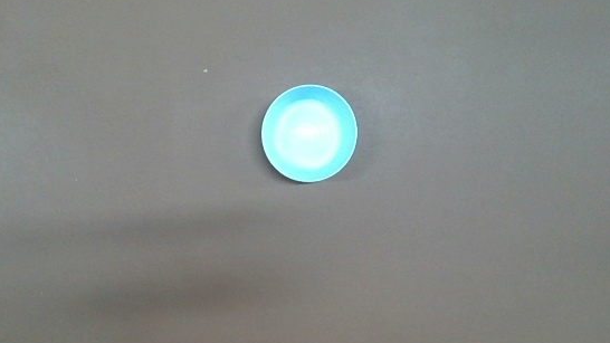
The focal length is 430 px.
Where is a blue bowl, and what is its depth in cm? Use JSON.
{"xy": [308, 129], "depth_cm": 58.0}
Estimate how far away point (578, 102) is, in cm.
56.6
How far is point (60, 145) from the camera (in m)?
0.597
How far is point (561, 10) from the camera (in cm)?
54.6
